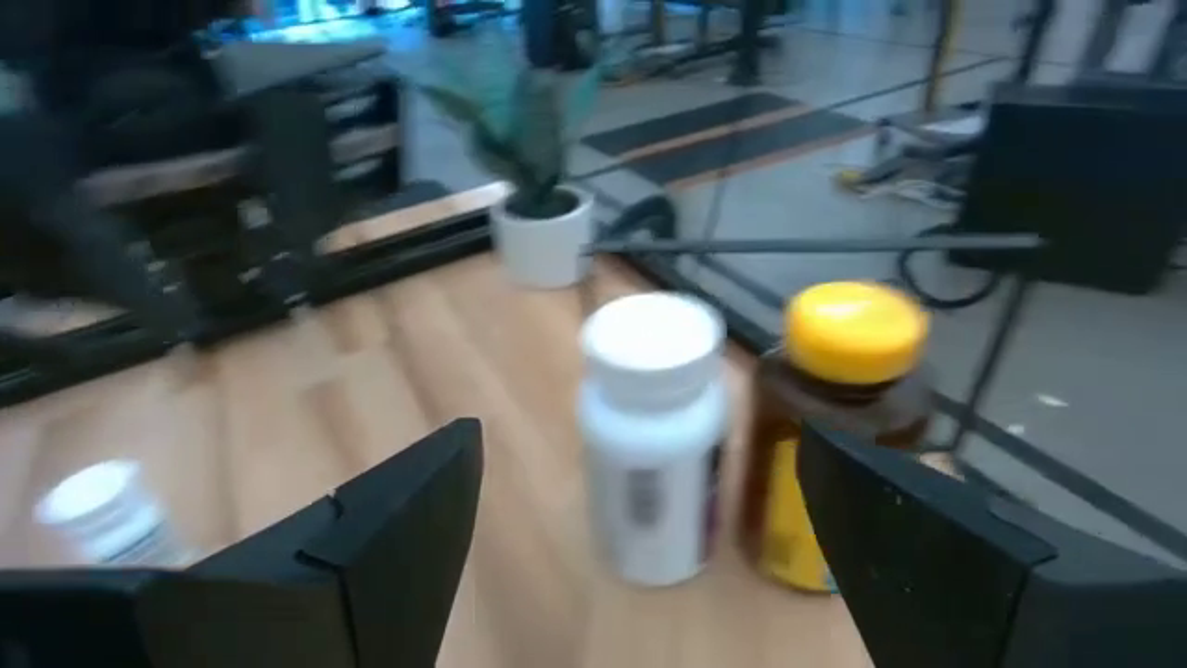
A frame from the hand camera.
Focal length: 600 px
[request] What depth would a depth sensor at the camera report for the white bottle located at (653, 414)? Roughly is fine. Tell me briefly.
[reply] Roughly 231 millimetres.
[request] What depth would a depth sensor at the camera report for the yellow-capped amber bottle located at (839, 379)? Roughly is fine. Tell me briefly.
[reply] Roughly 218 millimetres.
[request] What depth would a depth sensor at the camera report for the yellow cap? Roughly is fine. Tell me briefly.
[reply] Roughly 218 millimetres.
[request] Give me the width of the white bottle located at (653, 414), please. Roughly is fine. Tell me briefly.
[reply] About 58 millimetres.
